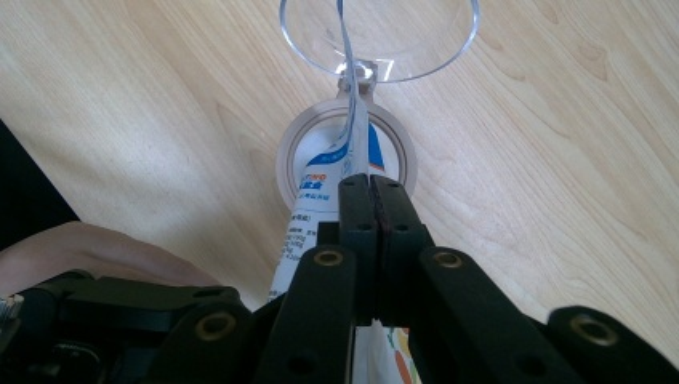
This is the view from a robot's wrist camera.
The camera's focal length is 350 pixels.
Along the viewing direction, how far away is point (x=599, y=119)? Answer in millimetres. Roughly is fine.
304 mm

Distance of point (x=636, y=234) relative to point (x=500, y=103)? Answer in millimetres. Roughly is fine.
167 mm

Quick one: depth of point (x=412, y=184)? Answer in millimetres. Roughly is fine.
196 mm

Distance of point (x=636, y=234) from the lens? Answer in millimetres. Roughly is fine.
303 mm

